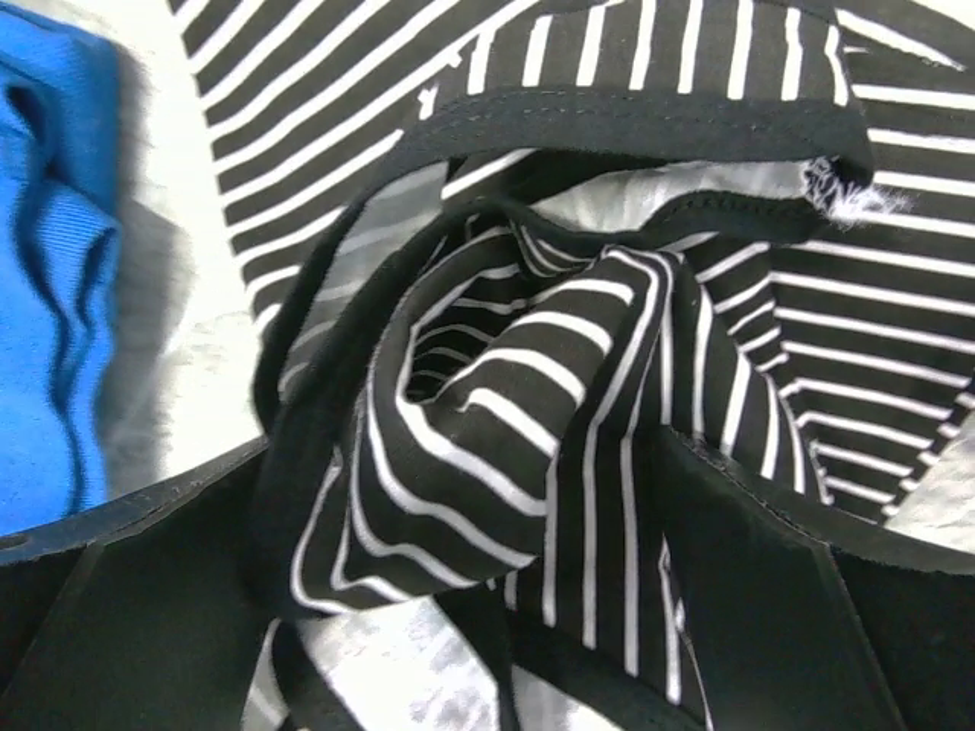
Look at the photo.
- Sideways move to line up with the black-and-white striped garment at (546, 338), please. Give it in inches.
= right 0.5
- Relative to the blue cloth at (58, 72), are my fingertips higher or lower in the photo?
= lower
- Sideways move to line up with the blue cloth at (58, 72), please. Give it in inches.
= left 4.8
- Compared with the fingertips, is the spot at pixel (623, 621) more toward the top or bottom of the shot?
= bottom
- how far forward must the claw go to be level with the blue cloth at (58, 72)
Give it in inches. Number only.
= 3.6
